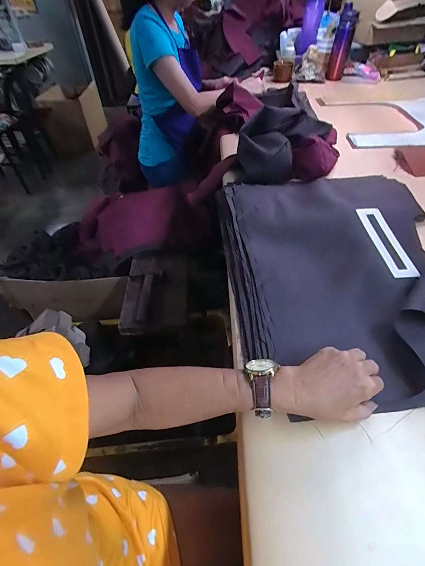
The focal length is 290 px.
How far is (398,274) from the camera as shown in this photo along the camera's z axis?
433 millimetres

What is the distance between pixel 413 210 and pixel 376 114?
0.635m

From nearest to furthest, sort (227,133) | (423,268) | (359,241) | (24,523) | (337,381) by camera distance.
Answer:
1. (24,523)
2. (337,381)
3. (423,268)
4. (359,241)
5. (227,133)

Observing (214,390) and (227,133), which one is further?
(227,133)

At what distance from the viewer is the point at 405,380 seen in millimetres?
344

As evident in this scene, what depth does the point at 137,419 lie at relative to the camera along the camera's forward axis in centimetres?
30.2

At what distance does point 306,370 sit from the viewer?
31.4 cm

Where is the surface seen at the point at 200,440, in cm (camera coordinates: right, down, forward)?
(-3.4, 44.6, 78.9)

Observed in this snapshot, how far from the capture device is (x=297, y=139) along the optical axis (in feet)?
2.306

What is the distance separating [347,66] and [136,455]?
1.733m

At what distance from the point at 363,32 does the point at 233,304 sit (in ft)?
5.133

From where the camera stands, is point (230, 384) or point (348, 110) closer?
point (230, 384)

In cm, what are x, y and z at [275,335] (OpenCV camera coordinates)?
(8.8, 7.4, 40.2)

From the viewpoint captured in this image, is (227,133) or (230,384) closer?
(230,384)

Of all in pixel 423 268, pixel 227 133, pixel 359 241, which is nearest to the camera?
pixel 423 268

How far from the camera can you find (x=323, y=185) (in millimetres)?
620

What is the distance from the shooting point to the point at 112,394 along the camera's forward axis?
272 mm

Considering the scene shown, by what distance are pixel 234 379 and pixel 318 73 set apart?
1465 millimetres

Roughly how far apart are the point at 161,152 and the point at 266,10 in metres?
0.865

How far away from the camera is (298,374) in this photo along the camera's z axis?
1.012ft

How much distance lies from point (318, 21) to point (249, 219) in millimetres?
1283

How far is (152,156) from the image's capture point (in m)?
1.247

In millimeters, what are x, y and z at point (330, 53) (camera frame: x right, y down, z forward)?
(495, -959, 1270)
